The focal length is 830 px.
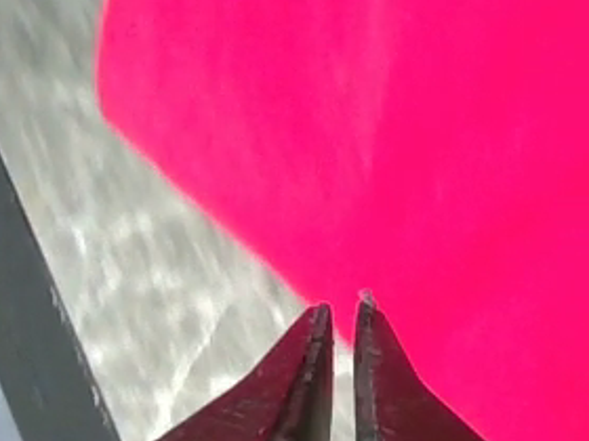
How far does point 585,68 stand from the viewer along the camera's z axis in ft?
0.561

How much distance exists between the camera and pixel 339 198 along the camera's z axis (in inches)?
9.23

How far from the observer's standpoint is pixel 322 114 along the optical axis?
238 millimetres

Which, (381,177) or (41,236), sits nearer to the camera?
(381,177)

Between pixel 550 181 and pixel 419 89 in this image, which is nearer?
pixel 550 181

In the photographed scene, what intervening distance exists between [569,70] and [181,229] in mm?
226

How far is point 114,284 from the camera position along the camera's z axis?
42.6cm

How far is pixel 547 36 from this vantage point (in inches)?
6.99

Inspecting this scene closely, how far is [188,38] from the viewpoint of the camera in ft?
0.955

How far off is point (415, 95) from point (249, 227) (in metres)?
0.084

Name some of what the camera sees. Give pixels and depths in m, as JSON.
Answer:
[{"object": "pink cloth", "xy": [566, 40], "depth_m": 0.174}]

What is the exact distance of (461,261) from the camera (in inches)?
7.95

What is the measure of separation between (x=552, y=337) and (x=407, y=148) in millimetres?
61

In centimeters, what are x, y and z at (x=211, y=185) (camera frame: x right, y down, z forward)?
(-2.8, -1.2, 28.8)

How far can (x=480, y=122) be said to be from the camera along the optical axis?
0.634 feet

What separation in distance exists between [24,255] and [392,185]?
345 mm

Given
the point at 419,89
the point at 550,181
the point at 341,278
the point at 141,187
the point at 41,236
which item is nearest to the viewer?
the point at 550,181

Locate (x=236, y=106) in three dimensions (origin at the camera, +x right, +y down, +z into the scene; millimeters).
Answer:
(-18, -37, 272)
